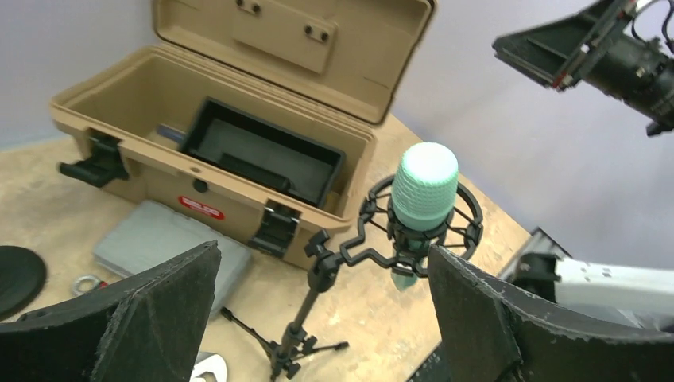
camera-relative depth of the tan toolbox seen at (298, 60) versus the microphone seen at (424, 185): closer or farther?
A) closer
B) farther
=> B) farther
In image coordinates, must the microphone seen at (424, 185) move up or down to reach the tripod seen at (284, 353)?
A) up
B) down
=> B) down
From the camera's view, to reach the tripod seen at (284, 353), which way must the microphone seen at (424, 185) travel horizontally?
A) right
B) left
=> B) left
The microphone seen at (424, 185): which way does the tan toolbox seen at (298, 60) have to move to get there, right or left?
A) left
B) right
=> B) right
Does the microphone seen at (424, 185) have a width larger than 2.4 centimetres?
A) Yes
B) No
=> A) Yes
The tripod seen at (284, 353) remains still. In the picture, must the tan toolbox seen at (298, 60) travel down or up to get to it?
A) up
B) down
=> B) down
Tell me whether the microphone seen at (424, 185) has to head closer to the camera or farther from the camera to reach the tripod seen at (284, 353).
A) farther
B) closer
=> A) farther
